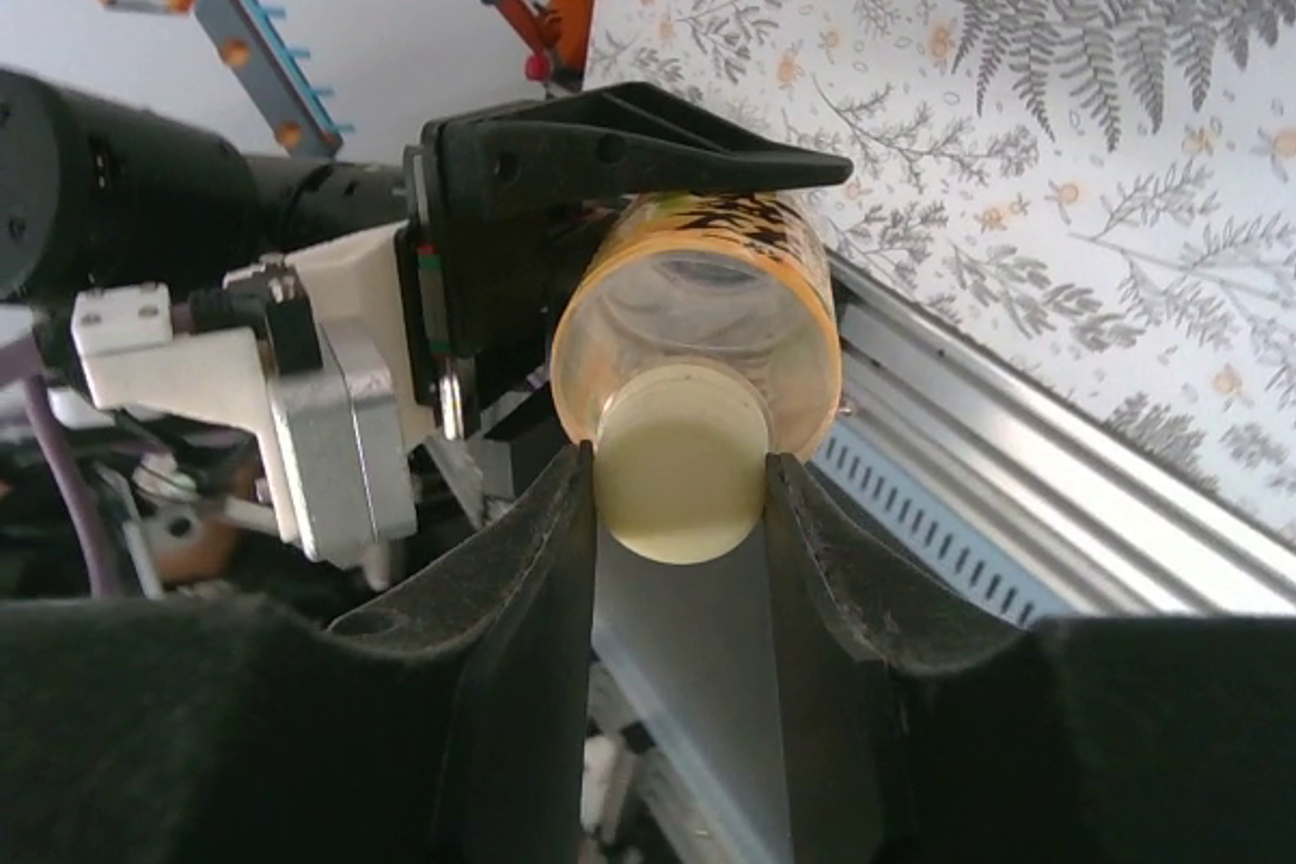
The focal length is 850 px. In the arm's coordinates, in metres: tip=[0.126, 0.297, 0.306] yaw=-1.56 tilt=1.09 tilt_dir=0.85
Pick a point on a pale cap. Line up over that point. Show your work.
Pale cap: at (682, 466)
Spot straight below the gripper: (684, 463)
Gap right in the picture ≈ 0.006 m
Gap up in the picture ≈ 0.002 m
Picture right, in the arm's axes = (cos(yaw), sin(yaw)) = (cos(-1.56), sin(-1.56)) = (0.011, -1.000)
Picture up, in the arm's axes = (-sin(yaw), cos(yaw)) = (1.000, 0.011)
Move = gap right * picture right + gap up * picture up = 0.006 * (0.011, -1.000) + 0.002 * (1.000, 0.011) = (0.002, -0.006) m
Goal = tip + move = (0.126, 0.297) + (0.002, -0.006) = (0.128, 0.291) m
Length of the move = sqrt(0.002^2 + (-0.006)^2) = 0.006 m
Already lined up (within 0.02 m)? 0.006 < 0.02, so yes
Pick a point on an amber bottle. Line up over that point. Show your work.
Amber bottle: at (701, 304)
Spot straight below the gripper: (684, 463)
Gap right in the picture ≈ -0.025 m
Gap up in the picture ≈ 0.022 m
Picture right, in the arm's axes = (cos(yaw), sin(yaw)) = (cos(-1.56), sin(-1.56)) = (0.011, -1.000)
Picture up, in the arm's axes = (-sin(yaw), cos(yaw)) = (1.000, 0.011)
Move = gap right * picture right + gap up * picture up = -0.025 * (0.011, -1.000) + 0.022 * (1.000, 0.011) = (0.022, 0.025) m
Goal = tip + move = (0.126, 0.297) + (0.022, 0.025) = (0.148, 0.322) m
Length of the move = sqrt(0.022^2 + 0.025^2) = 0.033 m
Already lined up (within 0.02 m)? 0.033 >= 0.02, so no
